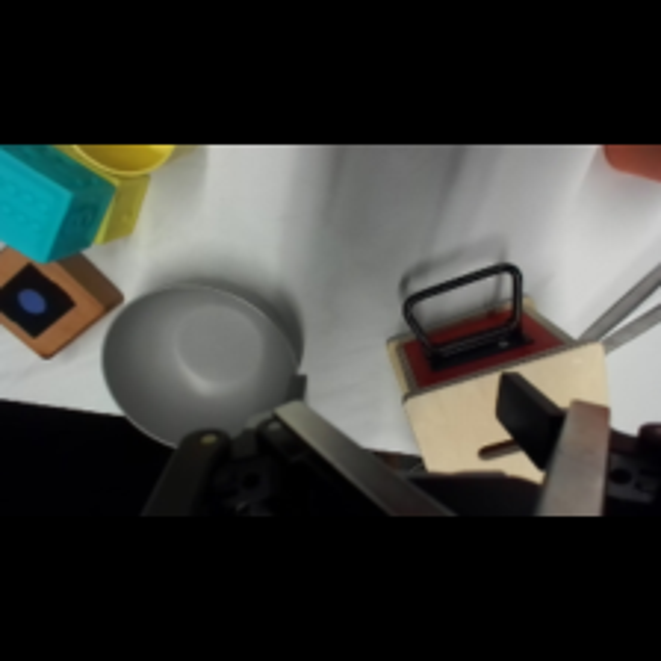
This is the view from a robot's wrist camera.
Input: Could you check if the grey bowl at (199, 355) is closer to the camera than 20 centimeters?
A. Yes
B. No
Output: B
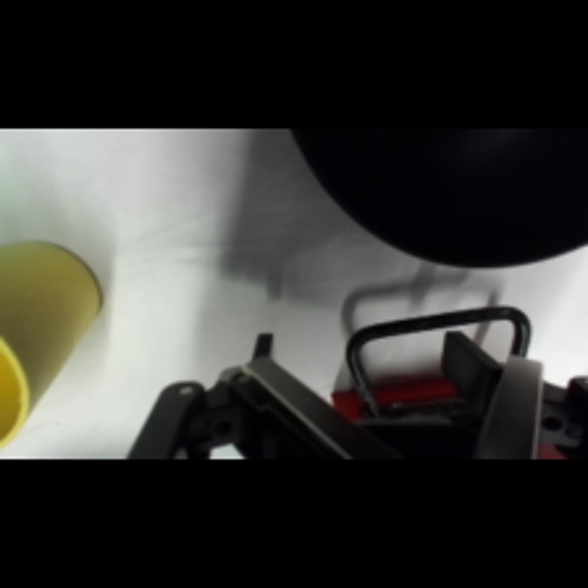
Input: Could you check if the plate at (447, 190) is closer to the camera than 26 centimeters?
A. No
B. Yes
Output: B
